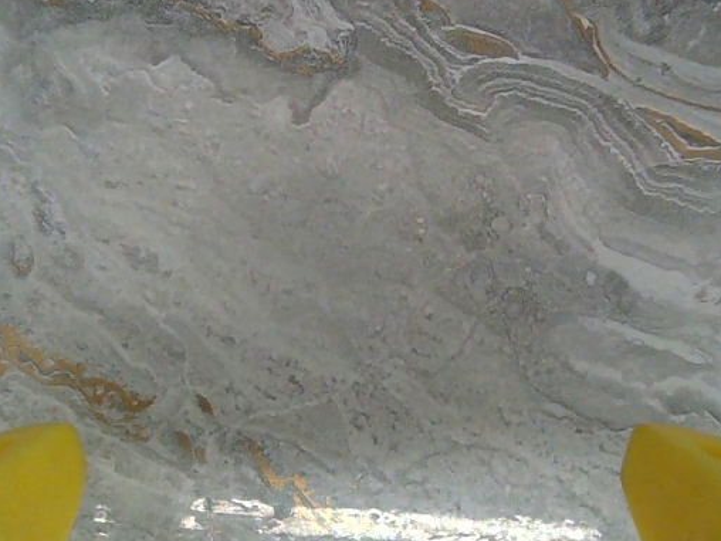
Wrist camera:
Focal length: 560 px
- depth of the surface at x=189, y=182
Tell me briefly.
- Its depth is about 113 mm.
- Please tell me the depth of the surface at x=75, y=492 as seen from the camera. Tell me briefly.
- That's 93 mm.
- Please tell me the depth of the surface at x=473, y=274 as seen from the camera. Tell me briefly.
- Around 122 mm.
- What's the camera's distance to the surface at x=542, y=196? Tell me briefly.
- Somewhere near 123 mm.
- At what distance from the camera does the surface at x=660, y=518 appear? Tell me briefly.
- About 86 mm from the camera.
- i need the depth for the surface at x=266, y=416
Tell me briefly.
- It's roughly 119 mm from the lens.
- Depth reading at the surface at x=171, y=447? Tell me briefly.
- It's 117 mm away.
